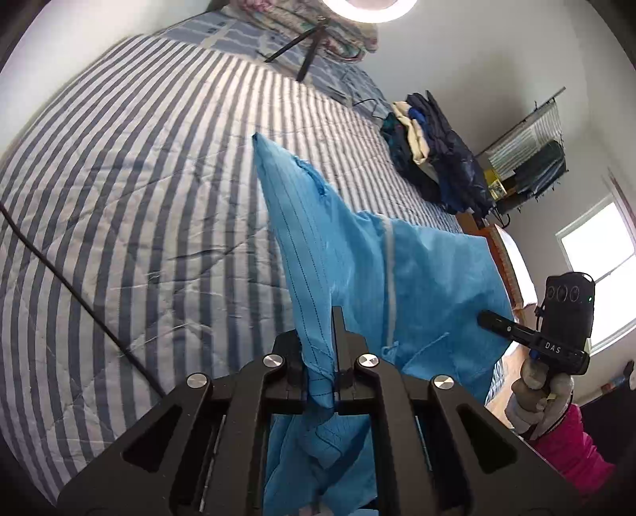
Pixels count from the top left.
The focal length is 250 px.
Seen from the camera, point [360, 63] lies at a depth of 132.8 cm.
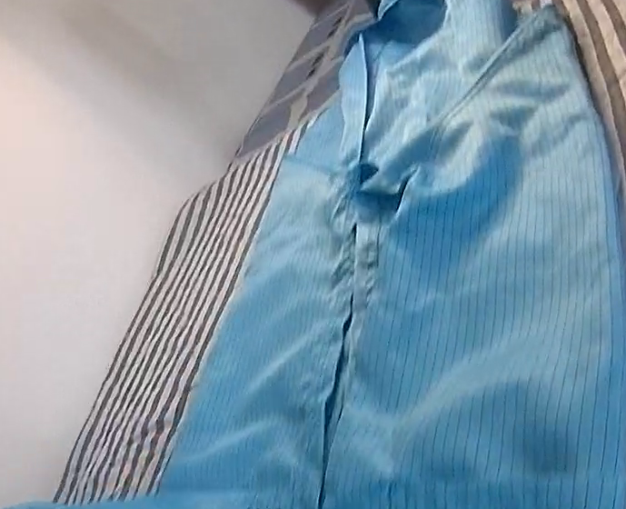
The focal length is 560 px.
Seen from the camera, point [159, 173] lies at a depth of 83.5 cm.
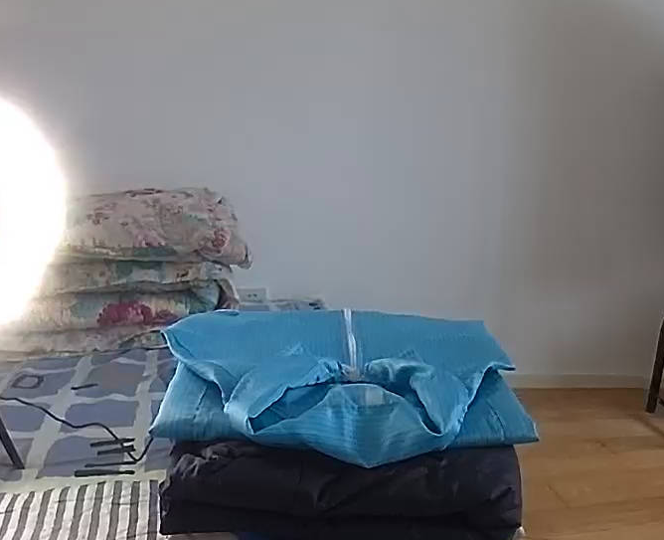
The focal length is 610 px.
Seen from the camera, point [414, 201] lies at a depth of 188.1 cm.
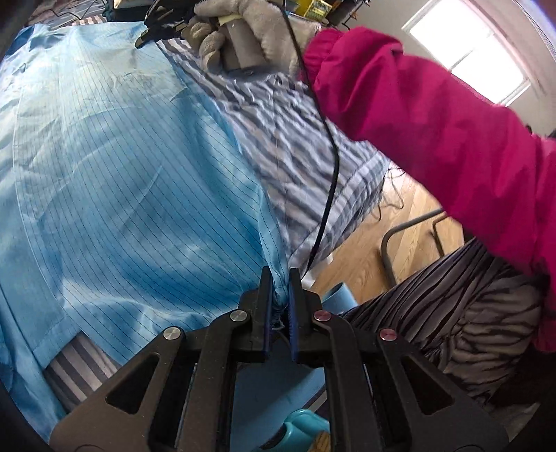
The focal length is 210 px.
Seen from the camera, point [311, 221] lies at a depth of 19.7 cm.
